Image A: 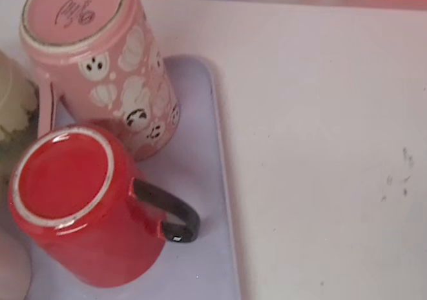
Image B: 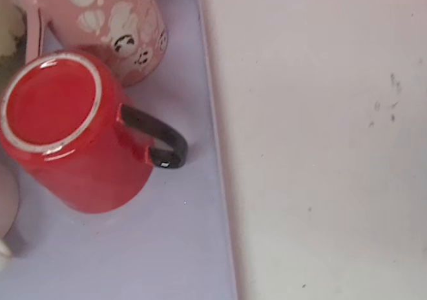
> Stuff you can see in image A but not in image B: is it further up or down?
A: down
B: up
B
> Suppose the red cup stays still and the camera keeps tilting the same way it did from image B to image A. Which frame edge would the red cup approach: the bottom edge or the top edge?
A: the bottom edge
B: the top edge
A
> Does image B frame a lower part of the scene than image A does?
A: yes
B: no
A
